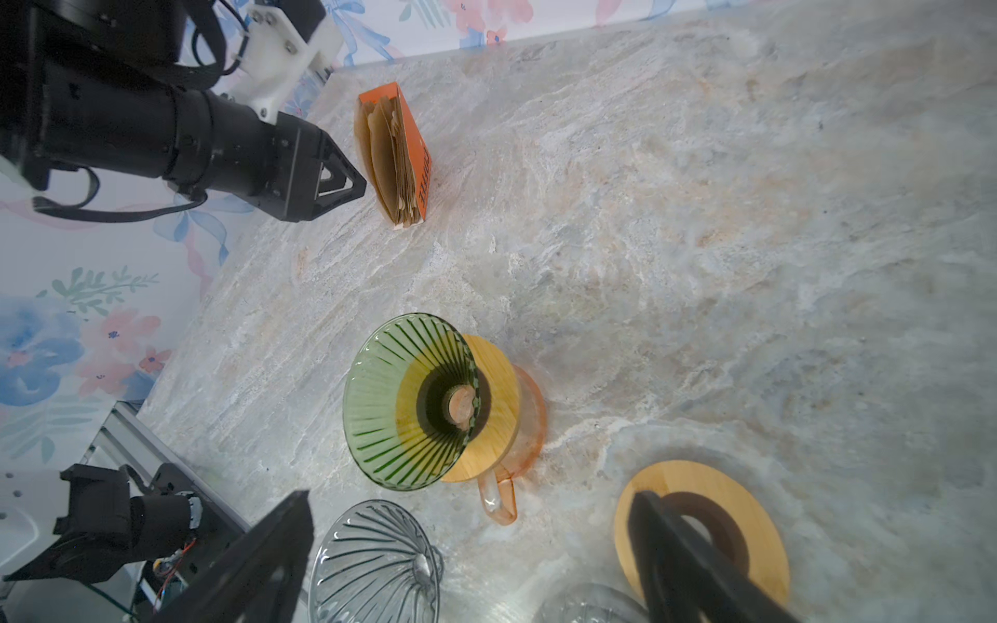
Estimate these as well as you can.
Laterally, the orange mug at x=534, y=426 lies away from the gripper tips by 6 cm to the right.
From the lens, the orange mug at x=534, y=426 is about 31 cm away.
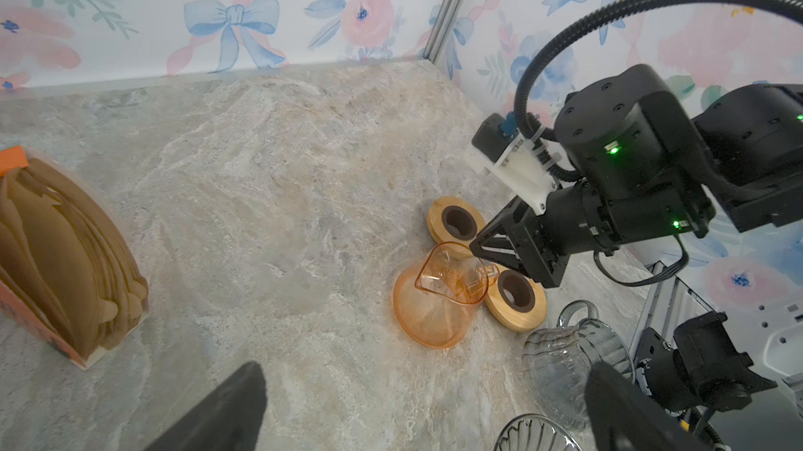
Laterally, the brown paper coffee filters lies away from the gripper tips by 27 cm to the left.
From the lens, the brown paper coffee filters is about 24 cm away.
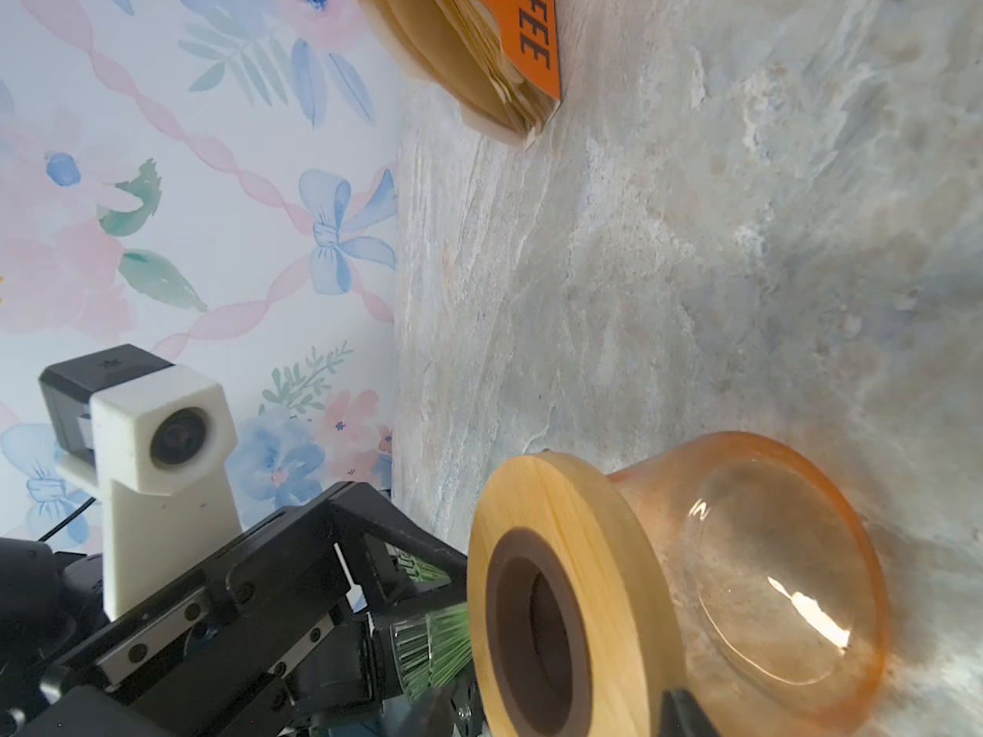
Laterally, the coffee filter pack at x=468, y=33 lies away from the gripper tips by 4 cm to the left.
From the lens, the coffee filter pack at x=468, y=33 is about 29 cm away.
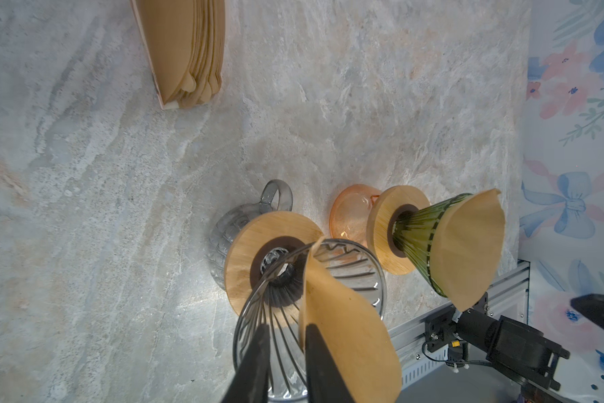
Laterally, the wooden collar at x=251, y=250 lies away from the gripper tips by 3 cm to the left.
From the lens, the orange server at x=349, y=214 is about 35 cm away.
